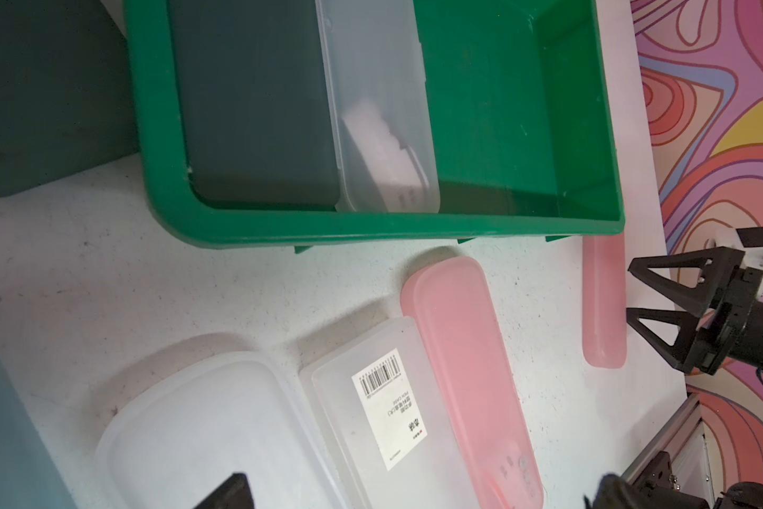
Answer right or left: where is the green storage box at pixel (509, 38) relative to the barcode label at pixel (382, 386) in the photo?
right

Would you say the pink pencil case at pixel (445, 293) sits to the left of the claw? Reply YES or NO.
NO

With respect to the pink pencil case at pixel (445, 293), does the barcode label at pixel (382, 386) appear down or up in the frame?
down

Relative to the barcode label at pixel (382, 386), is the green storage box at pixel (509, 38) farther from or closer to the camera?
farther

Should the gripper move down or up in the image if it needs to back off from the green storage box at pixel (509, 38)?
down

